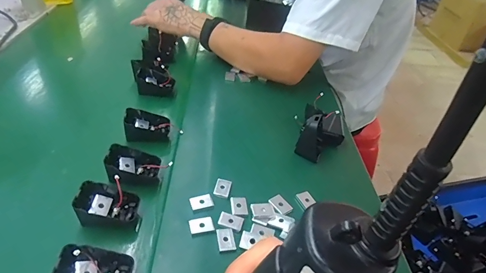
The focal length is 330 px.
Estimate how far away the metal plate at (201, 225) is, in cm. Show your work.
Endpoints: (189, 227), (213, 223)
True size ~ 2.9 cm
Size in pixels = sqrt((213 - 189)**2 + (227 - 223)**2) = 24 px
Distance = focal length * true size / size in pixels = 330 * 2.9 / 24 = 39.9 cm
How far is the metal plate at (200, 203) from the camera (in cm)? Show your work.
Endpoints: (190, 204), (212, 199)
True size ~ 2.9 cm
Size in pixels = sqrt((212 - 190)**2 + (204 - 199)**2) = 23 px
Distance = focal length * true size / size in pixels = 330 * 2.9 / 23 = 41.6 cm
